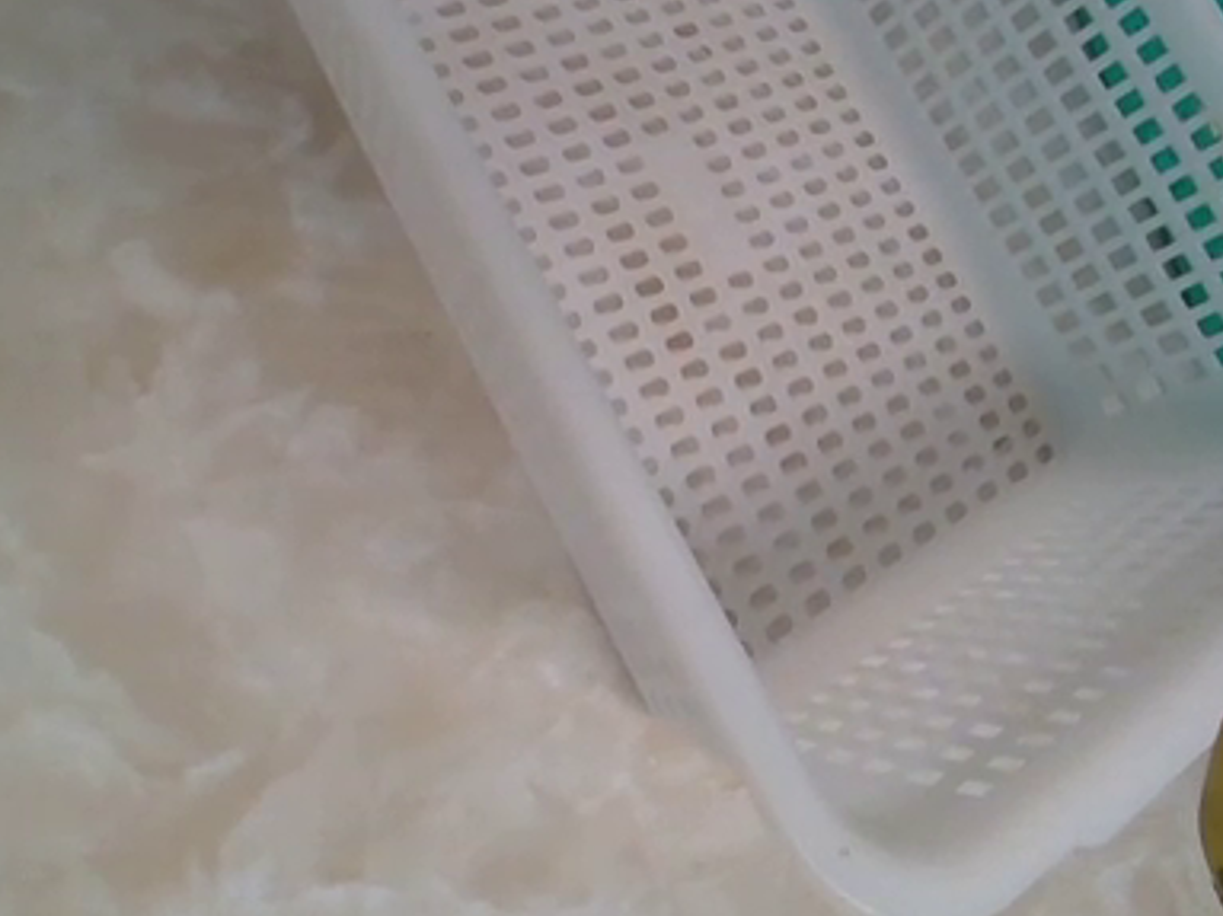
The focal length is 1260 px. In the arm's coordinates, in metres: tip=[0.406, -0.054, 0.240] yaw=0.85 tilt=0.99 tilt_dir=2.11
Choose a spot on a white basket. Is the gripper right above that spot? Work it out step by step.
White basket: pixel (972, 403)
Spot straight below the gripper: (151, 858)
Error right in the picture: about 0.237 m
Error up in the picture: about 0.142 m
Picture right, in the arm's axes = (cos(yaw), sin(yaw)) = (cos(0.85), sin(0.85)) = (0.660, 0.751)
Picture up, in the arm's axes = (-sin(yaw), cos(yaw)) = (-0.751, 0.660)
Move = error right * picture right + error up * picture up = 0.237 * (0.660, 0.751) + 0.142 * (-0.751, 0.660) = (0.050, 0.272) m
Goal = tip + move = (0.406, -0.054) + (0.050, 0.272) = (0.456, 0.218) m
Length of the move = sqrt(0.050^2 + 0.272^2) = 0.277 m
Lined up (within 0.02 m)? 0.277 >= 0.02, so no
